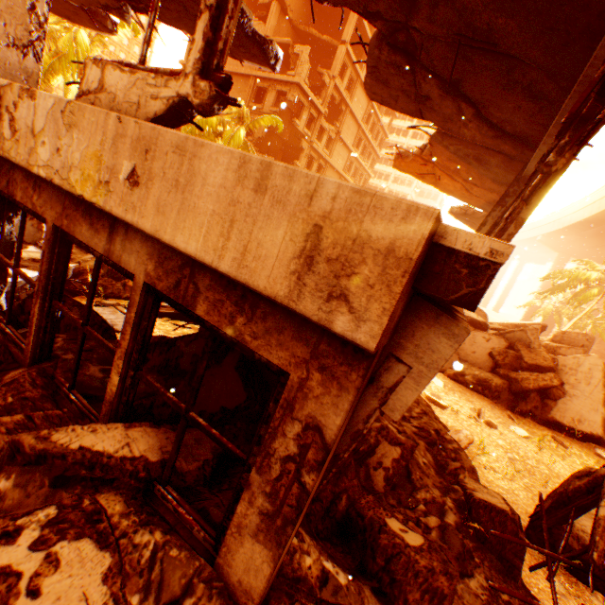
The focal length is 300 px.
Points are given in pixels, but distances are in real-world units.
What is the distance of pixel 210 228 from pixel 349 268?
90 cm

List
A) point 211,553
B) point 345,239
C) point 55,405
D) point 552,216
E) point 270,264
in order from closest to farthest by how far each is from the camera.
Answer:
point 345,239, point 270,264, point 211,553, point 55,405, point 552,216

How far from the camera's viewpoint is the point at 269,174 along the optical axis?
1.60 metres

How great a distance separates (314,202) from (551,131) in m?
4.12

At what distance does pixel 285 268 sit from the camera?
62.3 inches

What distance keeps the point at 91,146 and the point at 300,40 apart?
38596 millimetres

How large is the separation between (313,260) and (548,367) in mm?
12742

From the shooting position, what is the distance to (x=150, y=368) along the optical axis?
3.69 metres

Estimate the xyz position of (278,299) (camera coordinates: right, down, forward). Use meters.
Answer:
(-0.13, -0.02, 1.61)

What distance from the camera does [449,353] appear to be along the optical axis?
1671 millimetres

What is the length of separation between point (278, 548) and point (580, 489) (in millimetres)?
3890

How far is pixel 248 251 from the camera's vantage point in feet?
5.53

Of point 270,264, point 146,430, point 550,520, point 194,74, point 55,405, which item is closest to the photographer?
point 270,264

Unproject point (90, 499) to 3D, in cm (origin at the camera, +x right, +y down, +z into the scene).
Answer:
(-144, 133, 205)

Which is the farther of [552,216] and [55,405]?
[552,216]

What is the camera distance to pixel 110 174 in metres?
2.21

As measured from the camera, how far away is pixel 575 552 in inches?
118

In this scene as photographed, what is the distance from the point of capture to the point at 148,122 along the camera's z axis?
7.00 ft

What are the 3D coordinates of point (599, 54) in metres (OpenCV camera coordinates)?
(2.46, -2.05, 2.50)

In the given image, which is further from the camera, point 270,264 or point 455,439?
point 455,439

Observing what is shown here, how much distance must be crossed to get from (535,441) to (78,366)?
10.8 metres

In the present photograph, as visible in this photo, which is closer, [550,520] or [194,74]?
[194,74]

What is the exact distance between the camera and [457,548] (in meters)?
3.40
